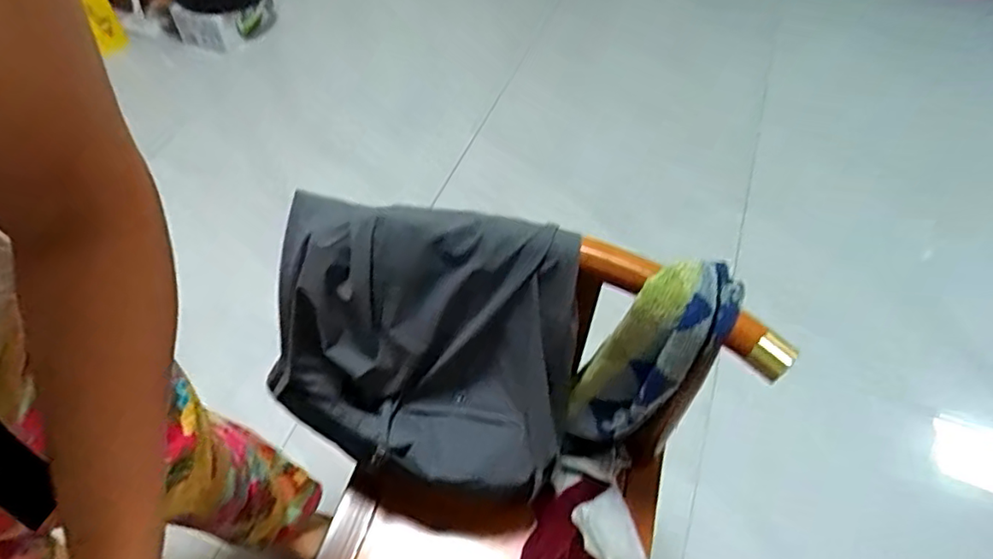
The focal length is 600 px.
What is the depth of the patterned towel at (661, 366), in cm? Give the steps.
Edge pixels: (723, 261), (583, 453)
Actual size: about 24.6 cm
Size in pixels = sqrt((723 - 583)^2 + (453 - 261)^2) = 238 px
Distance from the camera = focal length * actual size / size in pixels = 600 * 24.6 / 238 = 62.0 cm
